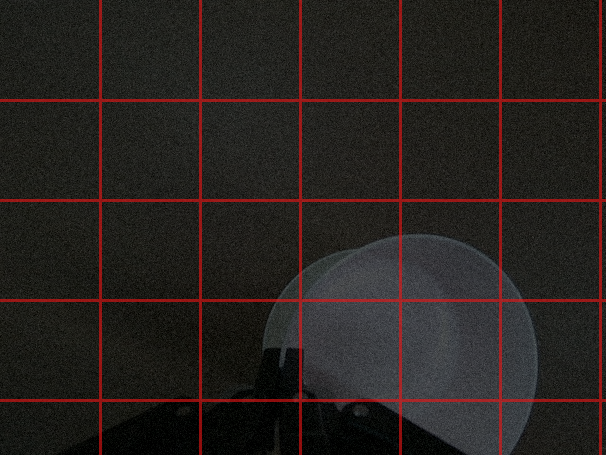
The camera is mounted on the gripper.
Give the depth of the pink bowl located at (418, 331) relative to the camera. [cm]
19.4
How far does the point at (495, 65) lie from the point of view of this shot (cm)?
25.7
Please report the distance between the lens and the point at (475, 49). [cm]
25.4
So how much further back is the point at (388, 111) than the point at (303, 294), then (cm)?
5.4
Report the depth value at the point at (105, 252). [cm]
21.5
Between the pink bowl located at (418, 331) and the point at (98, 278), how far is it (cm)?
18.5
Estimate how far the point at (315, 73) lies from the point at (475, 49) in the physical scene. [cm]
11.6
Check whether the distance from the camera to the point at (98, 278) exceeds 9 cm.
yes
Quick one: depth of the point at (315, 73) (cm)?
23.7
